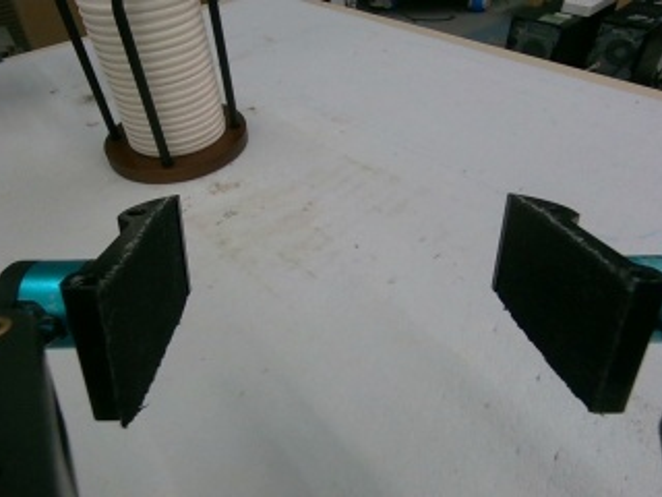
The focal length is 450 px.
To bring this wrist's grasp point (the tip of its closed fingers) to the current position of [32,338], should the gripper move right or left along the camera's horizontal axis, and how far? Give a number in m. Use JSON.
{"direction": "left", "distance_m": 0.047}

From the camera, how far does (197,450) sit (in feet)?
0.566

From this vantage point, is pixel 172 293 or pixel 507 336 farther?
pixel 507 336

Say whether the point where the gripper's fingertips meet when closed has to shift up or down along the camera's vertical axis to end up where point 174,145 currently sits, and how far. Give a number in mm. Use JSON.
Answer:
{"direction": "up", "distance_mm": 79}

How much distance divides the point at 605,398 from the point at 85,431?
0.602ft

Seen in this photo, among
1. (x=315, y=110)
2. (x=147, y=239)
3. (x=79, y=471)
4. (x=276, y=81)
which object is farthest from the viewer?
(x=276, y=81)

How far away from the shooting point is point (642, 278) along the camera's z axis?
7.5cm

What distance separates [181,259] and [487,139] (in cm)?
28.6

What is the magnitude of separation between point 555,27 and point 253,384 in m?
1.556

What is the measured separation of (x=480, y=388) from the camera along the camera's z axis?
0.628 ft

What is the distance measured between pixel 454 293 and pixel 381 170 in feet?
0.375

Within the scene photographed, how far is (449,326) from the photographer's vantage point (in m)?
0.215

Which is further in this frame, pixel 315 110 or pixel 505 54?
pixel 505 54

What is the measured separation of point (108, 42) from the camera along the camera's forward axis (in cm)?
26.1

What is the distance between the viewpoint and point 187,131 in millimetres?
302

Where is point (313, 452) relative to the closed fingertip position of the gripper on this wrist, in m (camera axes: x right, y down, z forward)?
(-0.009, 0.070, 0.059)

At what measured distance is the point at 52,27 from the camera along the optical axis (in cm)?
199.2

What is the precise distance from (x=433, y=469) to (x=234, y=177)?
220mm

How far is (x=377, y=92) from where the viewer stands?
0.403m

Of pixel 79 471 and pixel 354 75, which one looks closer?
pixel 79 471

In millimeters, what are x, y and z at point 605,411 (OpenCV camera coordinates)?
(49, 29, 83)

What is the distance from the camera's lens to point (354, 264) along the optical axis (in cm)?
24.6

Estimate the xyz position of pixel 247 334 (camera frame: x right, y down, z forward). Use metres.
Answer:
(-0.040, 0.041, 0.213)

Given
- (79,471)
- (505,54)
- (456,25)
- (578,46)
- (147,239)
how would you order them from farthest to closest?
1. (456,25)
2. (578,46)
3. (505,54)
4. (79,471)
5. (147,239)

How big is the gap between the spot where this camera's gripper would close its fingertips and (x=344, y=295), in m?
0.119

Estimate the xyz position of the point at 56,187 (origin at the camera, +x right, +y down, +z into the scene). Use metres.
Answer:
(-0.194, -0.043, 0.304)

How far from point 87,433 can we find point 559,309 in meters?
0.180
